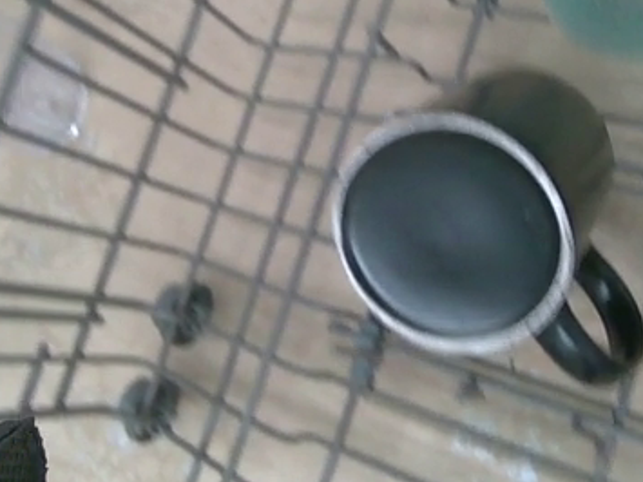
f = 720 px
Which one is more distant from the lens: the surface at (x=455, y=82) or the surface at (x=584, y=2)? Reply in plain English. Depth comparison of the surface at (x=455, y=82) and the surface at (x=584, y=2): the farther is the surface at (x=455, y=82).
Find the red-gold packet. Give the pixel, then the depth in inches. I don't see any red-gold packet in this image.
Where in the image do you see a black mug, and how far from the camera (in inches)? (x=473, y=229), 8.5 inches
